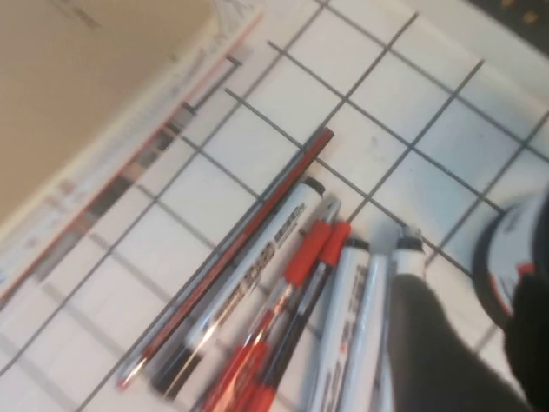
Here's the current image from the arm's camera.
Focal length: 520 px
Q: Estimate, in the real 3D scene, the distance from the pens at <258, 266> to point <325, 221>.
A: Straight line: 45 mm.
Q: Say the depth of the pens at <258, 266>.
A: 286 mm, roughly.
Q: Point <329, 368> vs point <222, 109>: is the first one farther from the camera?
A: no
Q: What's the camera-distance offset of point <325, 221> beyond point <407, 369>?
A: 214 mm, approximately.
Q: I'm checking: point <473, 342> further than 100 mm from the camera?
A: yes
